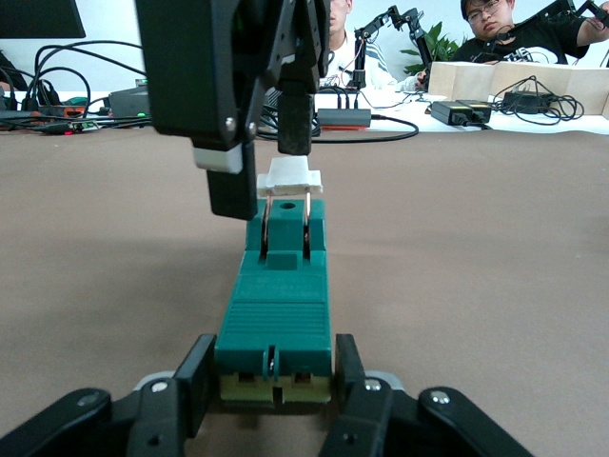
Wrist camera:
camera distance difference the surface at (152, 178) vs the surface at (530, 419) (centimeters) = 26.0
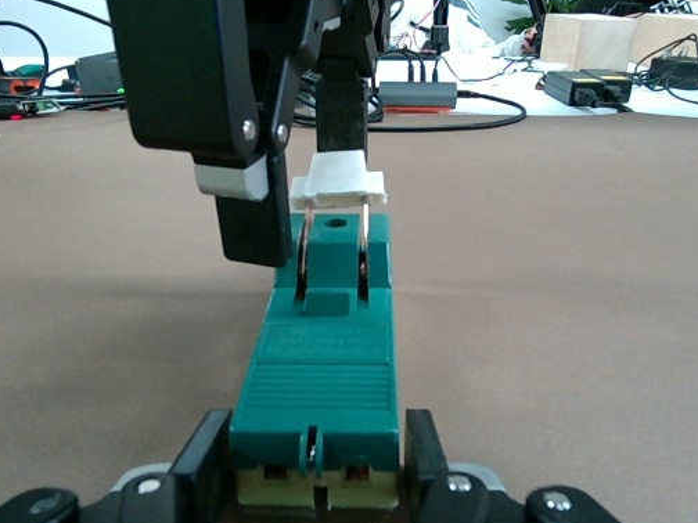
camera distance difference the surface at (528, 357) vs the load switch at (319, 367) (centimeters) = 4.9
